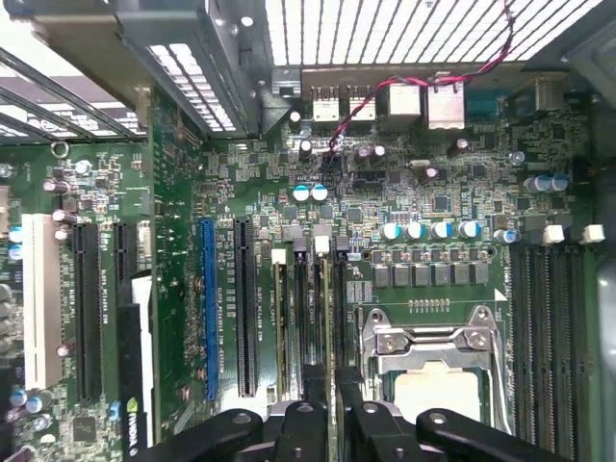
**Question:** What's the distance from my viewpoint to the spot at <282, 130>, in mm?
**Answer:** The camera is 201 mm from the spot at <282, 130>.

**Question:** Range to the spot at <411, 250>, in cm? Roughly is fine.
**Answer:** Roughly 20 cm from the viewpoint.

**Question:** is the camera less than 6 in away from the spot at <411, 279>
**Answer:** No

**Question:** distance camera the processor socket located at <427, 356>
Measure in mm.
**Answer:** Roughly 194 mm.

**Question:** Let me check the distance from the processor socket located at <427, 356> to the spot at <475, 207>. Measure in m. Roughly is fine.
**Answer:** ~0.08 m

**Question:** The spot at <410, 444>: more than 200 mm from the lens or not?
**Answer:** No

